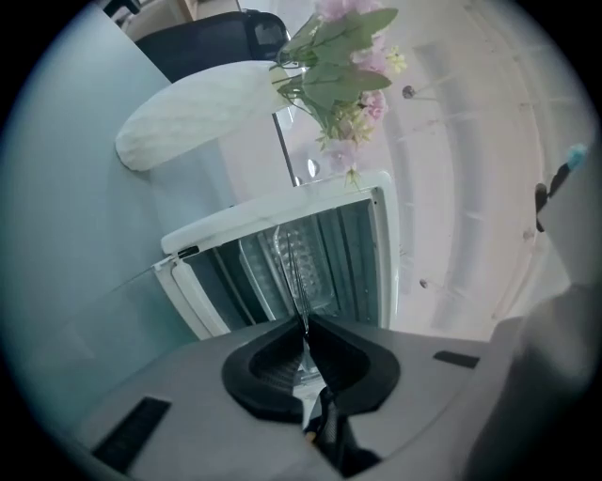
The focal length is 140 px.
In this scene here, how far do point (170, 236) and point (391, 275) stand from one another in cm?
25.1

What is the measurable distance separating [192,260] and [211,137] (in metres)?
0.135

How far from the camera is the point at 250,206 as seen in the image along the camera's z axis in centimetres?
11.5

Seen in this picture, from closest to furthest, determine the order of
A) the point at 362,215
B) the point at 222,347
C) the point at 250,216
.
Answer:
the point at 222,347
the point at 250,216
the point at 362,215

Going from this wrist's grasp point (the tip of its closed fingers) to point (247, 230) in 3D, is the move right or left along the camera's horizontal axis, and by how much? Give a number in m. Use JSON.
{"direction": "left", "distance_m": 0.058}

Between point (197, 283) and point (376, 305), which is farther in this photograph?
point (376, 305)

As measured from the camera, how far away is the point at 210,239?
118 mm

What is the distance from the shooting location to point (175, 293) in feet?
0.369

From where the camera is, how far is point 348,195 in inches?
5.11

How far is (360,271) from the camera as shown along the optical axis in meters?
0.214

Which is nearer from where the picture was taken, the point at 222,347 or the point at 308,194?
the point at 222,347

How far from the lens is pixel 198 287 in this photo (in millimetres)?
134

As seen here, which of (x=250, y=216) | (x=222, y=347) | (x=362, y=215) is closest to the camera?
(x=222, y=347)

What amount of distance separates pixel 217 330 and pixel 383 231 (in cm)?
22.6

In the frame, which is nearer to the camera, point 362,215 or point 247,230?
point 247,230

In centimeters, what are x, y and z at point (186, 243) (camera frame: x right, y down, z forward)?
(-11.1, -0.1, 11.4)

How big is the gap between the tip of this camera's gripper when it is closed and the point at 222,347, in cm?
7.2

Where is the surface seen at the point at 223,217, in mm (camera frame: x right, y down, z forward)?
(-70, -24, 114)

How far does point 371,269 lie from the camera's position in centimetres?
18.5

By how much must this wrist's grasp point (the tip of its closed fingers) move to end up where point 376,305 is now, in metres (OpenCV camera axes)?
(0.105, 0.041, 0.085)

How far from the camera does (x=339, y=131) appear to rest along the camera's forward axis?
0.099 m

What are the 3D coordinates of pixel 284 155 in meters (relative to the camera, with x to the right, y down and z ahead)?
(-0.075, -0.359, 0.515)

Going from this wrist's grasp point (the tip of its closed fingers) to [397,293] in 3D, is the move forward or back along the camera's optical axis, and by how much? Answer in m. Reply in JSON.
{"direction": "forward", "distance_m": 0.063}

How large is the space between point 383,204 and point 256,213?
12.8 centimetres

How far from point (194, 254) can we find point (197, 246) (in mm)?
10

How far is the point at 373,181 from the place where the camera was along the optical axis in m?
0.127

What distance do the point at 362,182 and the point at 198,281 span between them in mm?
203
